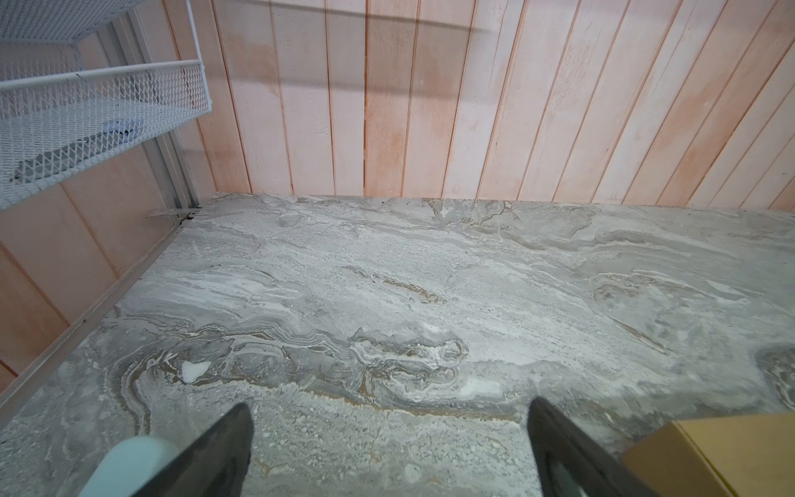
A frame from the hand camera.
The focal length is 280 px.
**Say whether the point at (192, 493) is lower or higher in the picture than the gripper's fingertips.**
lower

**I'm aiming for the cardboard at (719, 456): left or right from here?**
right

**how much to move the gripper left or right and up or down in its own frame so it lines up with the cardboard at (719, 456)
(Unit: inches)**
6.9 inches to the right; 2.7 inches down

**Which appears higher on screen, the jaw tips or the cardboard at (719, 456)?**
the jaw tips

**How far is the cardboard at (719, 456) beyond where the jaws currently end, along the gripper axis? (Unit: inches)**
about 0.9 inches

